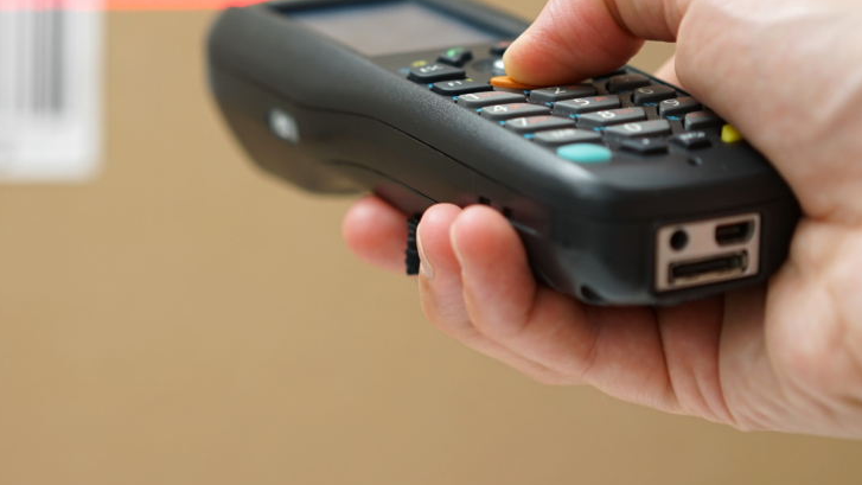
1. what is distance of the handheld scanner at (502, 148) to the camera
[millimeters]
222 millimeters
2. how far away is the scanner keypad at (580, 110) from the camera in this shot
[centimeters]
23.4 centimeters
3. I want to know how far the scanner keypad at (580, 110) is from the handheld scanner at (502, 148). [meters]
0.021 meters
